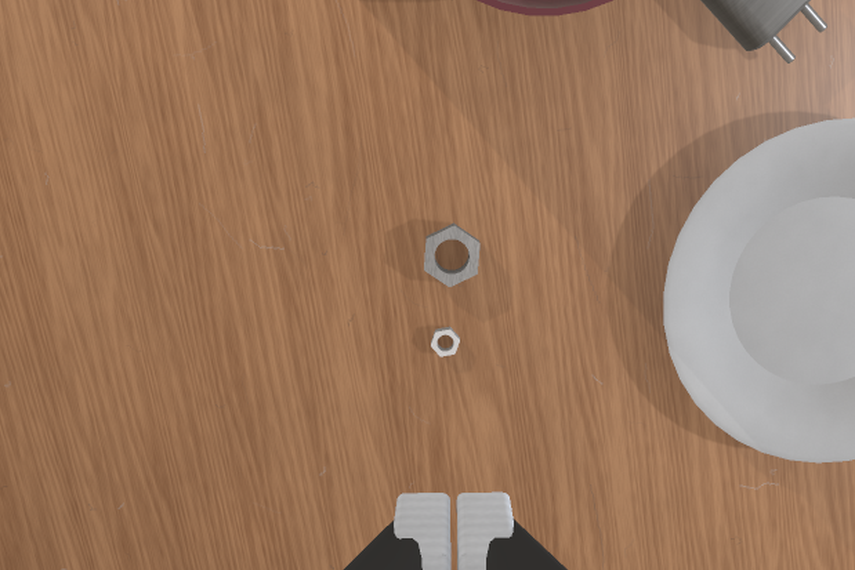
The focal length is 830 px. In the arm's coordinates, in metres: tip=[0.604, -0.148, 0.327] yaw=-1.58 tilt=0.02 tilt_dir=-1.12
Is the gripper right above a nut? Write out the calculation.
Nut: pixel (455, 273)
Spot straight below the gripper: (442, 261)
Error right in the image ≈ 0.006 m
Error up in the image ≈ -0.004 m
Image right, in the arm's axes = (cos(yaw), sin(yaw)) = (cos(-1.58), sin(-1.58)) = (-0.009, -1.000)
Image up, in the arm's axes = (-sin(yaw), cos(yaw)) = (1.000, -0.009)
Move = error right * image right + error up * image up = 0.006 * (-0.009, -1.000) + (-0.004) * (1.000, -0.009) = (-0.004, -0.006) m
New position = tip + move = (0.604, -0.148) + (-0.004, -0.006) = (0.600, -0.154) m
Distance to move = sqrt((-0.004)^2 + (-0.006)^2) = 0.007 m
Lined up (within 0.02 m)? 0.007 < 0.02, so yes
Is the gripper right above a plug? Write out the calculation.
Plug: pixel (760, 14)
Spot straight below the gripper: (442, 261)
Error right in the image ≈ 0.140 m
Error up in the image ≈ 0.110 m
Image right, in the arm's axes = (cos(yaw), sin(yaw)) = (cos(-1.58), sin(-1.58)) = (-0.009, -1.000)
Image up, in the arm's axes = (-sin(yaw), cos(yaw)) = (1.000, -0.009)
Move = error right * image right + error up * image up = 0.140 * (-0.009, -1.000) + 0.110 * (1.000, -0.009) = (0.109, -0.141) m
New position = tip + move = (0.604, -0.148) + (0.109, -0.141) = (0.713, -0.289) m
Distance to move = sqrt(0.109^2 + (-0.141)^2) = 0.178 m
Lined up (within 0.02 m)? 0.178 >= 0.02, so no
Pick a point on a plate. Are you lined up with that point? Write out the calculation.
Plate: pixel (837, 290)
Spot straight below the gripper: (442, 261)
Error right in the image ≈ 0.193 m
Error up in the image ≈ -0.016 m
Image right, in the arm's axes = (cos(yaw), sin(yaw)) = (cos(-1.58), sin(-1.58)) = (-0.009, -1.000)
Image up, in the arm's axes = (-sin(yaw), cos(yaw)) = (1.000, -0.009)
Move = error right * image right + error up * image up = 0.193 * (-0.009, -1.000) + (-0.016) * (1.000, -0.009) = (-0.018, -0.193) m
New position = tip + move = (0.604, -0.148) + (-0.018, -0.193) = (0.586, -0.341) m
Distance to move = sqrt((-0.018)^2 + (-0.193)^2) = 0.194 m
Lined up (within 0.02 m)? 0.194 >= 0.02, so no
